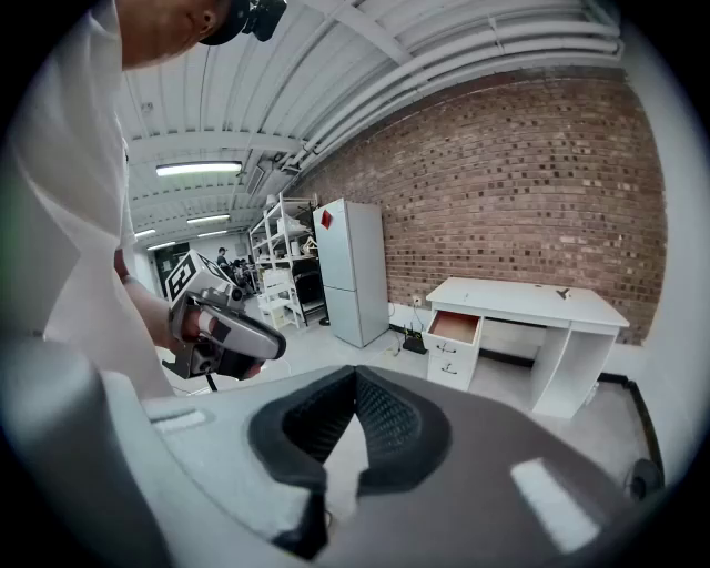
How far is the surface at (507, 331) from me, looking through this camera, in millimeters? 1085
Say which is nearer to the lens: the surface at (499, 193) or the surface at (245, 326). surface at (245, 326)
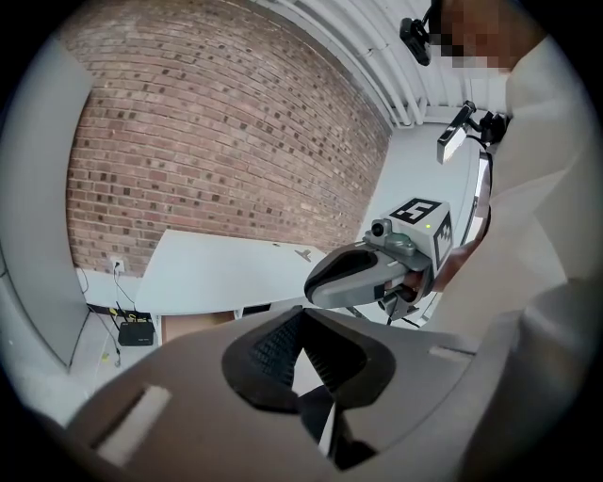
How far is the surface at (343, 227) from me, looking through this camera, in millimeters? 1622
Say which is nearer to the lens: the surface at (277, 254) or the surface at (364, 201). surface at (277, 254)
